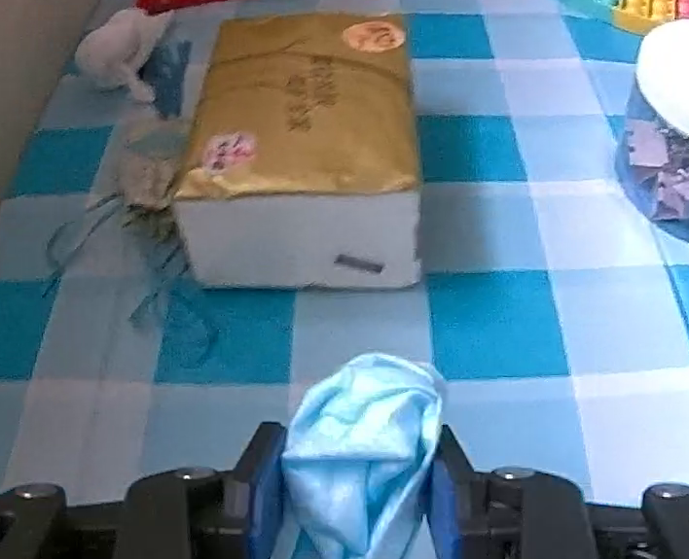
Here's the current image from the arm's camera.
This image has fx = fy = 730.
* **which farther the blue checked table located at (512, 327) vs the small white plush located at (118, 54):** the small white plush
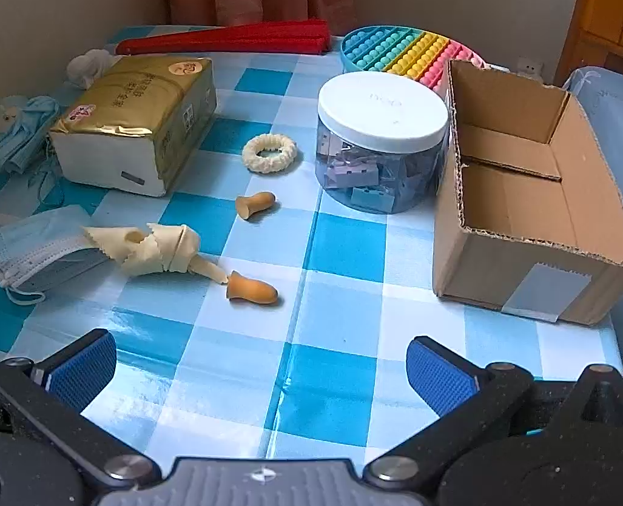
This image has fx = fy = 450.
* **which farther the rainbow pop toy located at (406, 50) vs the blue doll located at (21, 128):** the rainbow pop toy
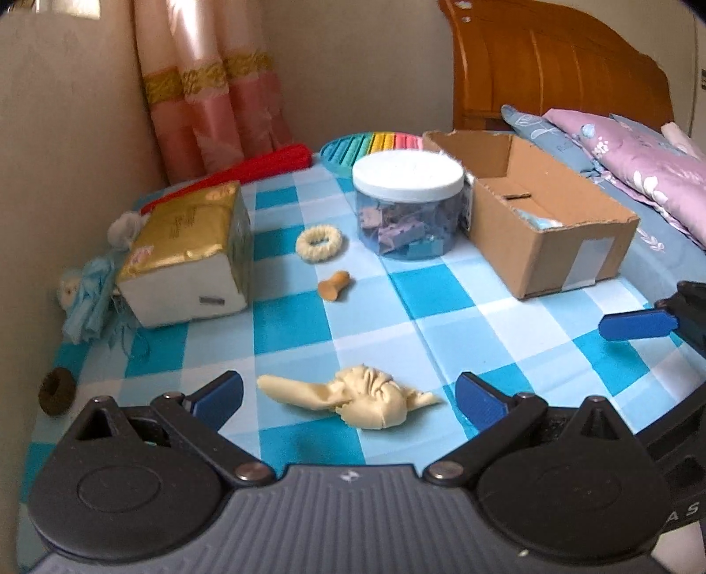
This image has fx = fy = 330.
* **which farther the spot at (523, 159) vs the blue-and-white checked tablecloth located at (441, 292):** the spot at (523, 159)
